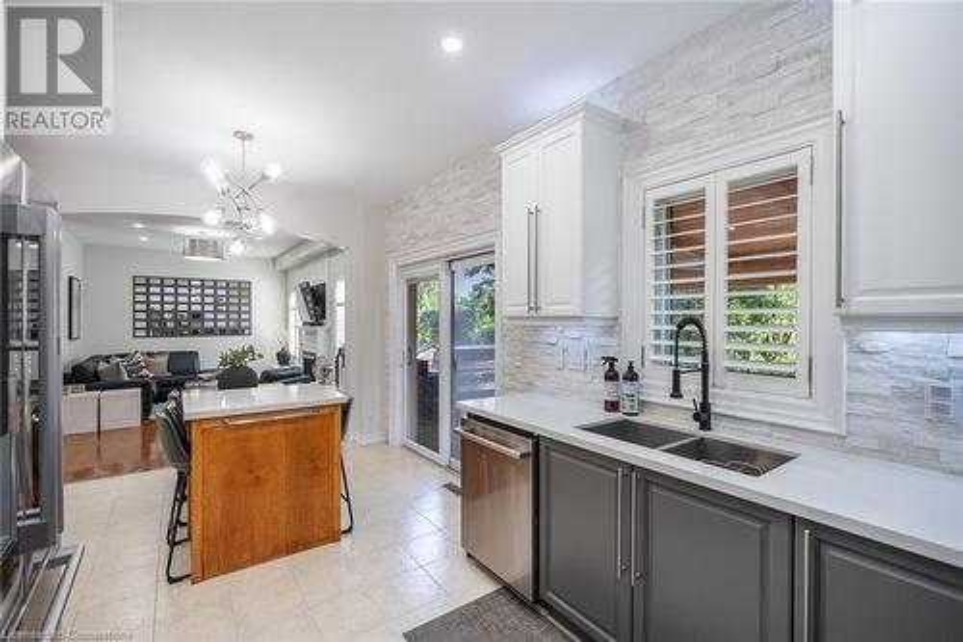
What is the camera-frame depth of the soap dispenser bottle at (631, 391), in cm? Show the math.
Opposite edges: (631, 360), (630, 416)
Real span across the view ≈ 29.7 cm
Span in the image = sqrt((631 - 630)^2 + (416 - 360)^2) = 56 px
Focal length ≈ 450 px
Depth = focal length * real span / span in the image = 450 * 29.7 / 56 = 238.7 cm
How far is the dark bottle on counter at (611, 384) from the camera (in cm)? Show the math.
Opposite edges: (611, 356), (611, 412)
Real span across the view ≈ 31.6 cm
Span in the image = 412 - 356 = 56 px
Depth = focal length * real span / span in the image = 450 * 31.6 / 56 = 253.9 cm
